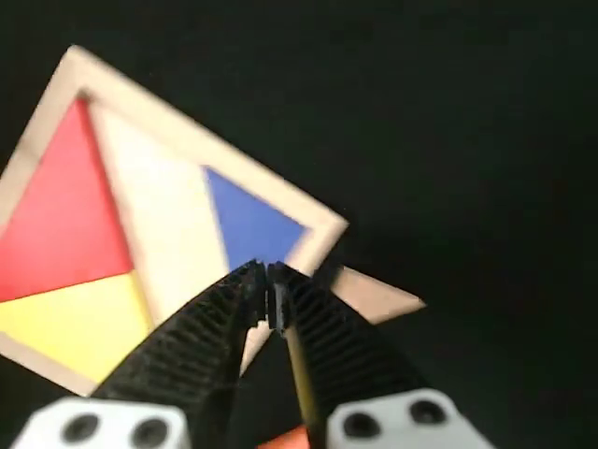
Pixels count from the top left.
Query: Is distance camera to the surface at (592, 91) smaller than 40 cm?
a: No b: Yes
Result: b
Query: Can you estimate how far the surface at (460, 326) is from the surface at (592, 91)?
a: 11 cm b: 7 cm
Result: a
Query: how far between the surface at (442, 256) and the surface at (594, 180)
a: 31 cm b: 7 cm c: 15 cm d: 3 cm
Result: b
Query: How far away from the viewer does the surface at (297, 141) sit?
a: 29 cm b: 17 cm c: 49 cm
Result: b
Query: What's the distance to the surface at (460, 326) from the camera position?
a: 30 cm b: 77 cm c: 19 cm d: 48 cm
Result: c
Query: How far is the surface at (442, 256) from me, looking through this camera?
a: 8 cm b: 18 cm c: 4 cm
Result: b
